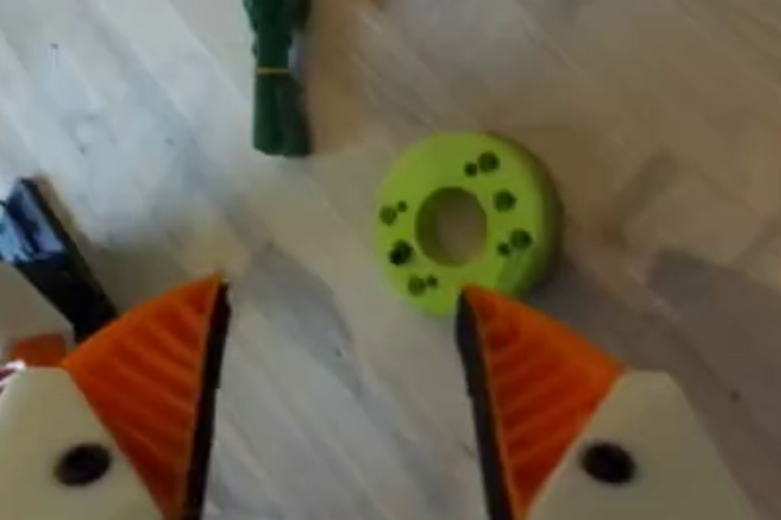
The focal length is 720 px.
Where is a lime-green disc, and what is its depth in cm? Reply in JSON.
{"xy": [473, 171], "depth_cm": 32.9}
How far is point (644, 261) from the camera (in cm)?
30.2
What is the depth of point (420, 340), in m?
0.374
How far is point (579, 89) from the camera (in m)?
0.308
